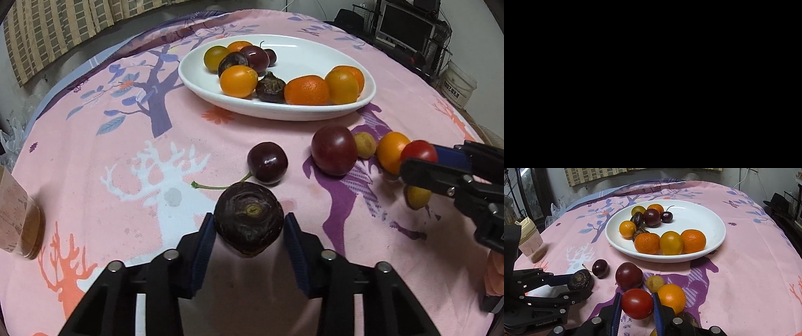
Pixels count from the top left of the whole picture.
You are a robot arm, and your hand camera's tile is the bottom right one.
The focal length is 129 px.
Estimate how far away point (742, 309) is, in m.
0.121
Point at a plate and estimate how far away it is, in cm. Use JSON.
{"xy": [709, 221], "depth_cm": 25.3}
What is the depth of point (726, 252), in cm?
19.6
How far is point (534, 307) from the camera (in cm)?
11.0
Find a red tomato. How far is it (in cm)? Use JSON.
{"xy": [637, 304], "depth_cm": 10.4}
